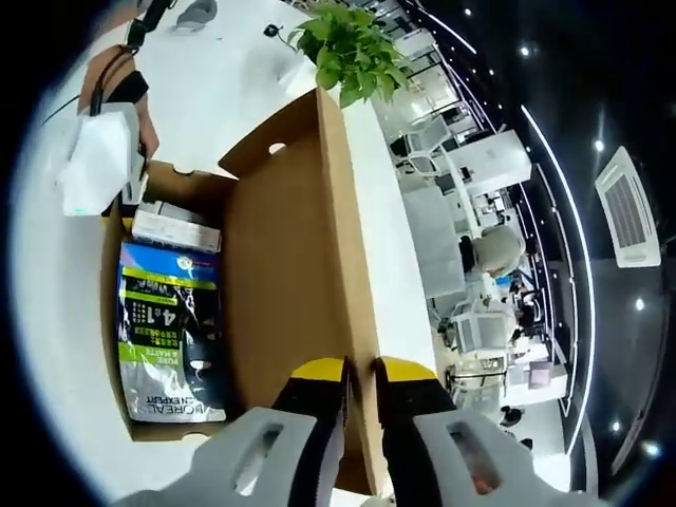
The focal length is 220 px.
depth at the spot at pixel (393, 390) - 3.0 inches
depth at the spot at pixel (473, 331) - 73.8 inches
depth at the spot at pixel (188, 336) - 7.2 inches
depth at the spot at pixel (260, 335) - 7.5 inches
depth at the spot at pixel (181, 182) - 8.0 inches
